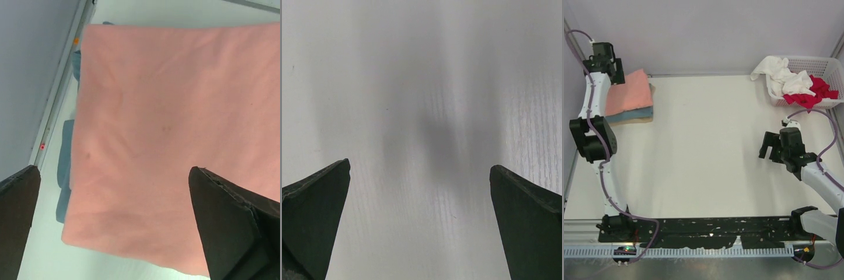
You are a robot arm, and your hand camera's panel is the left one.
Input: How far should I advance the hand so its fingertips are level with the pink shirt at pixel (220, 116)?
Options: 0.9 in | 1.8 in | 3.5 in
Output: 3.5 in
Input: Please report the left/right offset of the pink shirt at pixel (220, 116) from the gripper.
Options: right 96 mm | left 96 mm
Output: right 96 mm
